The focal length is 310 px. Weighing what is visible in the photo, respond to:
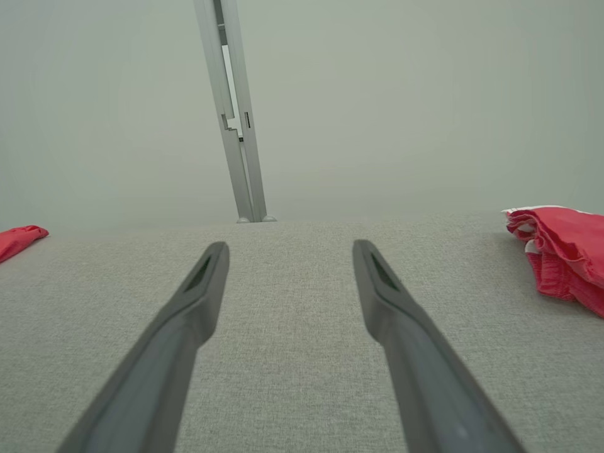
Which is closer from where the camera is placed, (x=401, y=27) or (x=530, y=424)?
(x=530, y=424)

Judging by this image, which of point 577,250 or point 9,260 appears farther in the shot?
point 9,260

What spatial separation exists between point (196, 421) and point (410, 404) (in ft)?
0.644

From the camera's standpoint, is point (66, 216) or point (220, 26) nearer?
point (220, 26)

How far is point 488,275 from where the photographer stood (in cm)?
32.6

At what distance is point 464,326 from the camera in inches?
10.59

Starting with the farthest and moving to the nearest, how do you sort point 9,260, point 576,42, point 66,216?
point 66,216, point 576,42, point 9,260

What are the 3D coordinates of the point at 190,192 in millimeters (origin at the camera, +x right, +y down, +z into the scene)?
(-290, -89, 787)

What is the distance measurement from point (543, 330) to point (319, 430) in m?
0.199

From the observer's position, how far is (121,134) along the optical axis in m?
0.724

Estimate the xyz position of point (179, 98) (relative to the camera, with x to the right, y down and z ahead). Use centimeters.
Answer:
(-27.9, -29.2, 68.4)

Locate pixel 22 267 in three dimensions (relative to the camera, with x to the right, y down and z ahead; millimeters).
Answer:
(-409, 60, 415)

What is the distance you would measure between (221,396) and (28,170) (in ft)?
3.020

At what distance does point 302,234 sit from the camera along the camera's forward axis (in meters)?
0.439

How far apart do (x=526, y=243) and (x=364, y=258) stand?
0.337 m

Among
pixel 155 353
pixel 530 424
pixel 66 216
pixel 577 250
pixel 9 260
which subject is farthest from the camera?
pixel 66 216

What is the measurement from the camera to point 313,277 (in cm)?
33.6

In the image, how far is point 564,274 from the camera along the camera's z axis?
276mm

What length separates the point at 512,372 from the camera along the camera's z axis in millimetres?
229

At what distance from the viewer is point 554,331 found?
10.17 inches

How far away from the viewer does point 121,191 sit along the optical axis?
0.791 meters

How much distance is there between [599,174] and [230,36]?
2.862 feet

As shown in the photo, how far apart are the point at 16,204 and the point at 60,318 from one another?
787 millimetres
